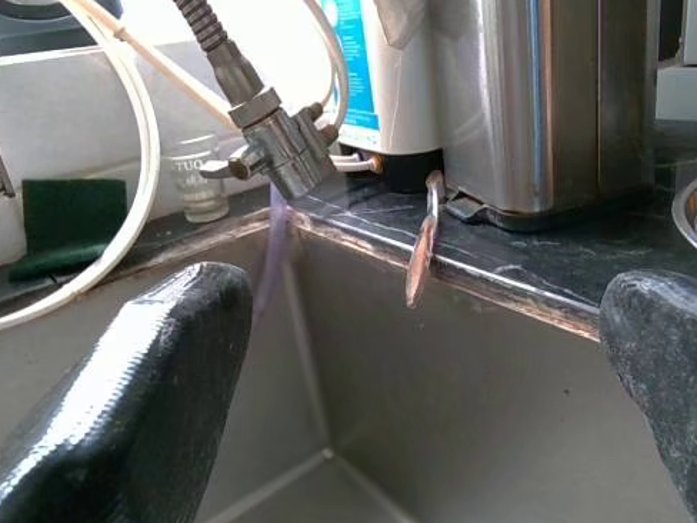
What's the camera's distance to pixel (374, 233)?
35.3 cm.
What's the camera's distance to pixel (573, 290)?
25.2 cm.
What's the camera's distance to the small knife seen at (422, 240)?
31.9 cm.
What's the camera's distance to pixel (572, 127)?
30.1 cm.
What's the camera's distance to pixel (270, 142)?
27.1 cm.
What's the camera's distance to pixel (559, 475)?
27.9 cm.
